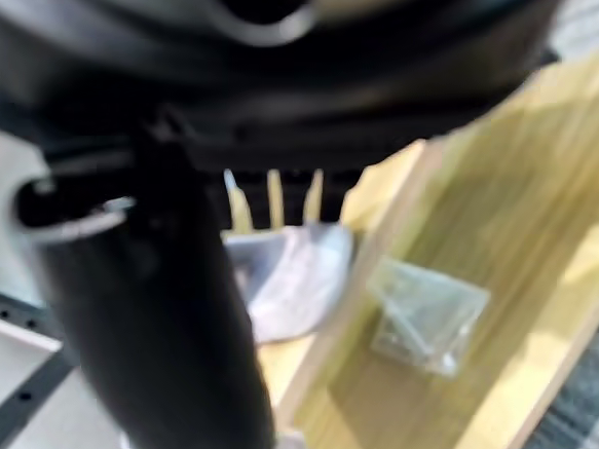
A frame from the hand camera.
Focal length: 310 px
**Is the spot at 137,374 less than 35 millimeters away from where the picture was taken?**
No.

**what is distance of the spot at 301,346 to the camera
Report lengths in millimetres.**
Approximately 190 millimeters.

**100 millimeters: is the spot at 141,364 farther than that from the camera?**
No.

**Please report the distance between the lens and the spot at 267,438. Report lengths in millimetres.**
Approximately 89 millimeters.

**I want to know how far the spot at 137,374 is from the spot at 221,110. Report lengths in millimetres.**
Approximately 58 millimeters.

**Camera-wise, the spot at 221,110 or the spot at 212,444, which is closer?**
The spot at 221,110.

**Determine the distance from the spot at 267,438 to the spot at 51,287. Report lengths in millimetres.**
Approximately 70 millimeters.

**how far between the spot at 141,364 and the spot at 301,346
Report lengths in millimetres.**
Approximately 137 millimeters.

